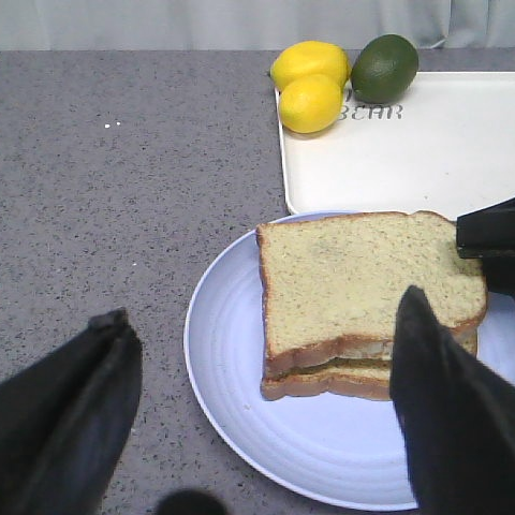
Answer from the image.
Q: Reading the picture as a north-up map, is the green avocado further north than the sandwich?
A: Yes.
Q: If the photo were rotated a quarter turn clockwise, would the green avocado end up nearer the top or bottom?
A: Bottom.
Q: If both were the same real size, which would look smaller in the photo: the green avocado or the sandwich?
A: The green avocado.
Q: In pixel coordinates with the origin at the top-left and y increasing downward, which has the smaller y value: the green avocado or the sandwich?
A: The green avocado.
